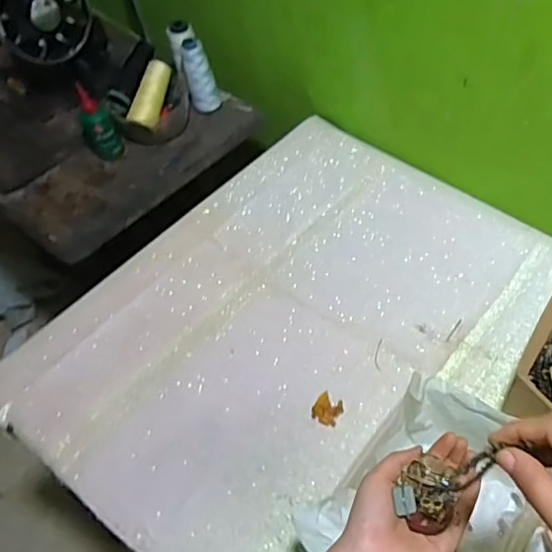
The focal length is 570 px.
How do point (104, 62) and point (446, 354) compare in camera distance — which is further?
point (104, 62)

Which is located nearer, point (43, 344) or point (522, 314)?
point (522, 314)

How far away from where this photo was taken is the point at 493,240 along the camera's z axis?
0.724 meters

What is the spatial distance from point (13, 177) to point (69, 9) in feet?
0.843

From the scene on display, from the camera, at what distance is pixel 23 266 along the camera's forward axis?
1588 mm

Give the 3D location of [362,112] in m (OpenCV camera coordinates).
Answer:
(0.138, -0.240, 0.852)

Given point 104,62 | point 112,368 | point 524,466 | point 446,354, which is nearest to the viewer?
point 524,466

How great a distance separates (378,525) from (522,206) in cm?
50.2

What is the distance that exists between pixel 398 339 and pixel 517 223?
0.242 m

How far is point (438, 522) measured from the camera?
39.8 cm

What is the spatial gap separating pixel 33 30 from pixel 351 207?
0.502m

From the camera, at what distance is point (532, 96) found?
0.605 m

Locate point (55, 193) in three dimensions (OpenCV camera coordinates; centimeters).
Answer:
(-30.4, -11.4, 90.8)

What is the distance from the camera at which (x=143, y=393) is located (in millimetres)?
692

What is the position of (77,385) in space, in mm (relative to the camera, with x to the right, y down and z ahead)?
(-220, 132, 709)

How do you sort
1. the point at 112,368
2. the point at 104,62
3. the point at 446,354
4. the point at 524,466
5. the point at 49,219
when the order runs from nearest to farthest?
the point at 524,466
the point at 446,354
the point at 112,368
the point at 49,219
the point at 104,62

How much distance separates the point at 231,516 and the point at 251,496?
2.7 centimetres

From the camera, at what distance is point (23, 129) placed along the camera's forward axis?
0.983m

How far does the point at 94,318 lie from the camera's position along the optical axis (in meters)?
0.755

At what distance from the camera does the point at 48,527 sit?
4.386ft

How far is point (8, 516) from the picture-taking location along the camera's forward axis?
1370mm

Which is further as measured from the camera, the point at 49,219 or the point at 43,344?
the point at 49,219

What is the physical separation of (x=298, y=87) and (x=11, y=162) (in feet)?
1.465
